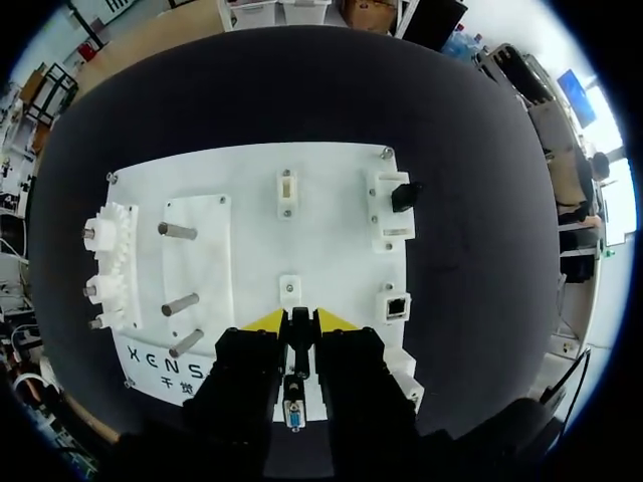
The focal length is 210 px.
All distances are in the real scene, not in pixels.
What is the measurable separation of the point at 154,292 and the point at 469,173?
34.3 cm

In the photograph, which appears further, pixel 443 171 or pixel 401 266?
pixel 443 171

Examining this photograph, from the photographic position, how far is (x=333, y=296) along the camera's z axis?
0.16 metres

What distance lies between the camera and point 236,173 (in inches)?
6.28

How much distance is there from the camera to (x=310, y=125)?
17.5 centimetres

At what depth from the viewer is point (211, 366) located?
0.469ft

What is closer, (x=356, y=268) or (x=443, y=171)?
(x=356, y=268)

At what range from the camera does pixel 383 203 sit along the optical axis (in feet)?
0.47

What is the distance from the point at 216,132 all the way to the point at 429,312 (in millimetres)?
263

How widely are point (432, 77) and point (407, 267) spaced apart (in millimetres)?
259

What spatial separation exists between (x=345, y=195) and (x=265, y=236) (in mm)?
69

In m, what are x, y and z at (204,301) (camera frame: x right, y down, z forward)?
(-0.081, 0.052, 0.144)

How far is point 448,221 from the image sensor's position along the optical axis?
0.18 meters

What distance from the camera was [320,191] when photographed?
16.2 centimetres

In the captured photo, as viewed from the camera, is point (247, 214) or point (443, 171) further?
point (443, 171)

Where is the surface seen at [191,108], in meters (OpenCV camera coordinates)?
(-0.125, -0.133, 0.170)

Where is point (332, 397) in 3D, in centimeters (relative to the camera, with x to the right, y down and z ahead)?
(0.8, 5.6, 5.7)

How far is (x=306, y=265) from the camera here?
0.515 ft

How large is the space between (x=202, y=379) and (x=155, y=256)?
11.7 cm

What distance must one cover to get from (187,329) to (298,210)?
0.440 feet

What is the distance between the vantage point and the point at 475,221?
0.18 metres
